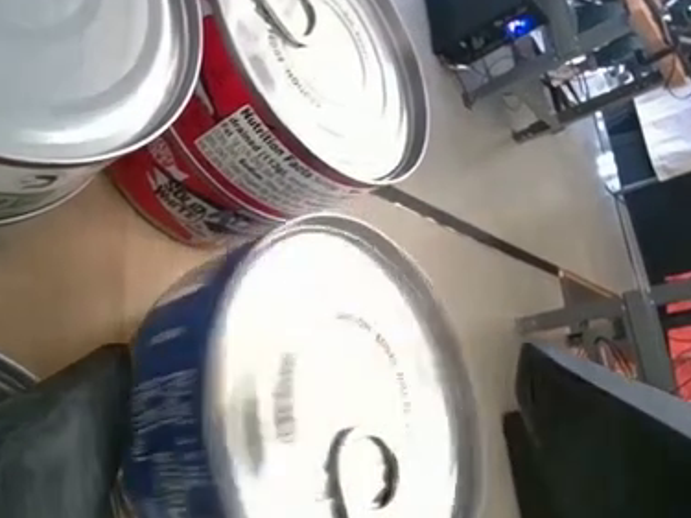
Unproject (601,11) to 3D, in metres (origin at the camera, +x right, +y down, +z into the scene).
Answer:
(1.187, -1.155, 2.965)

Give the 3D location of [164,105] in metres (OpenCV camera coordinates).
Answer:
(-0.035, -0.029, 0.114)

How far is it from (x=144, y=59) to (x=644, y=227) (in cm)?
497.0

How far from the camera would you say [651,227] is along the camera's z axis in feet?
14.937

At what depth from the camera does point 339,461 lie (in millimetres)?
112

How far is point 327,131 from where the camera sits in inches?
6.11

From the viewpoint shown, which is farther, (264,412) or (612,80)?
(612,80)

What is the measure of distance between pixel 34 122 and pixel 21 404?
0.044 meters

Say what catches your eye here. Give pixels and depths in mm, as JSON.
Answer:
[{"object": "shelf board", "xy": [529, 259], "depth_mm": 3166}, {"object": "red-sided tin", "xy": [286, 72], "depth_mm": 151}]

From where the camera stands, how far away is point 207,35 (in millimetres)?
134

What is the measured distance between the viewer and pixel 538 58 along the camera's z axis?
119.81 inches

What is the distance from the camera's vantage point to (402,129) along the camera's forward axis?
18.5 centimetres

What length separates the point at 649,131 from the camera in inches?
189.16

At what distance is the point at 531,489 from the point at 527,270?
46.29 inches

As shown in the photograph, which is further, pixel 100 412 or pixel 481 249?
pixel 481 249

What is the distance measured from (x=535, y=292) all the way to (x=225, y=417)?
315.2cm

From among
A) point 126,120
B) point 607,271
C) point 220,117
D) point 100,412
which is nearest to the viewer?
point 100,412

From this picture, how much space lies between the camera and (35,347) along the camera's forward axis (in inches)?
5.45
